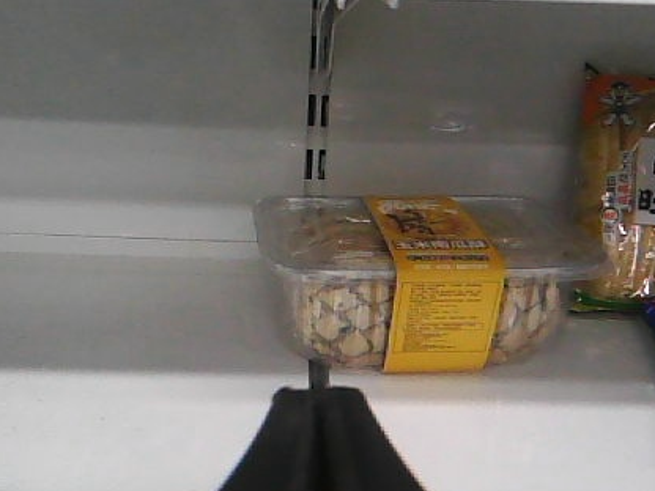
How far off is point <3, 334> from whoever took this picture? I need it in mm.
roughly 581 millimetres
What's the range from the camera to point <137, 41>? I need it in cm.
roughly 65.5 centimetres
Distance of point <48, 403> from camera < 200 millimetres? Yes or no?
no
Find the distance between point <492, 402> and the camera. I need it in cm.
roughly 52.0 centimetres
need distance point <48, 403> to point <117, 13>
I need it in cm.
roughly 32.8 centimetres
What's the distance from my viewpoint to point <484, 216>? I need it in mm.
roughly 597 millimetres
